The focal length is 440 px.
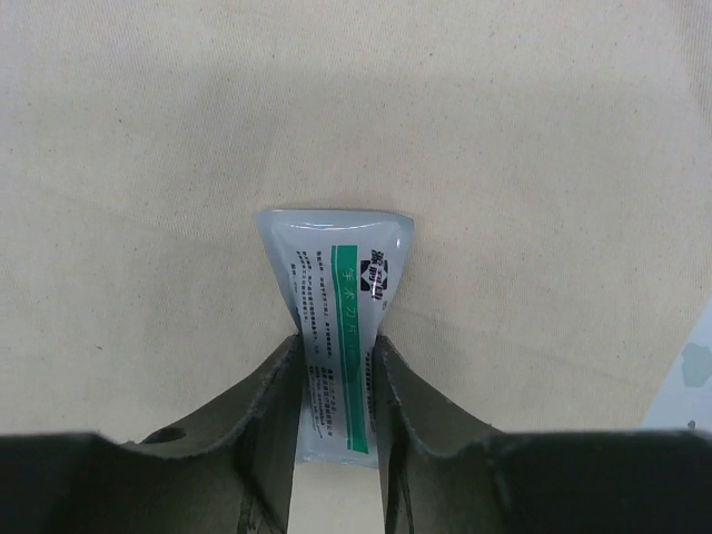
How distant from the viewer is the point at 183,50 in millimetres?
123

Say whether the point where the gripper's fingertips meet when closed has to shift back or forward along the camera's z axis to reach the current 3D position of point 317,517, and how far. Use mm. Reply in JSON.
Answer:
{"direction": "forward", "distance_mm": 21}

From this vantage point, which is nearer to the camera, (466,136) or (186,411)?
(466,136)

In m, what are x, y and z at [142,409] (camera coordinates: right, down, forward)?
(-0.078, 0.050, 0.153)

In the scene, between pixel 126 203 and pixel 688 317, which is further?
pixel 688 317

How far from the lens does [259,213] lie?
0.130 meters

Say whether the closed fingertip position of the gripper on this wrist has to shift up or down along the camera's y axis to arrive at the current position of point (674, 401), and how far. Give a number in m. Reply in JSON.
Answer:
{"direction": "down", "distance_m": 0.026}

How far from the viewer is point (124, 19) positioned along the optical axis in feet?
0.394

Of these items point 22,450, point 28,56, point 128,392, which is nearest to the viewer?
point 22,450

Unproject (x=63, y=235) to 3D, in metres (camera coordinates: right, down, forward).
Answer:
(-0.094, -0.011, 0.135)

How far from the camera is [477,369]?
6.08 inches

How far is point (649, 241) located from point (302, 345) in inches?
4.76

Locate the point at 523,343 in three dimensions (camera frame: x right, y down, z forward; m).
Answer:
(0.057, 0.026, 0.153)

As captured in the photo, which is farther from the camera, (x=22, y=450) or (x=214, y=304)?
(x=214, y=304)

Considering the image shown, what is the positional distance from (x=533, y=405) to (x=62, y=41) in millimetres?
191

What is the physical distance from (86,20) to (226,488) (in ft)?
0.431

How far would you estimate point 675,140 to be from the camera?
0.136m

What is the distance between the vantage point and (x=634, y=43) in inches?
5.04

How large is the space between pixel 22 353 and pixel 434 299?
14.1 cm

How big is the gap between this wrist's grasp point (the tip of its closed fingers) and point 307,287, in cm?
2.9

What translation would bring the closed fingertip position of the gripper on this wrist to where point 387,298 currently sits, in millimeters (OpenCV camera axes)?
(16, -16, -18)

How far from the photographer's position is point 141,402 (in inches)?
6.00

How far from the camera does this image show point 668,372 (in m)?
0.160

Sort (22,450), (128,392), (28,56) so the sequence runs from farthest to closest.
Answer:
(128,392) > (28,56) > (22,450)

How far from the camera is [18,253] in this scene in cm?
13.6

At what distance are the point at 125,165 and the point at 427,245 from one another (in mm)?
97

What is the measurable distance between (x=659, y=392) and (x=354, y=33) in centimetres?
16.8
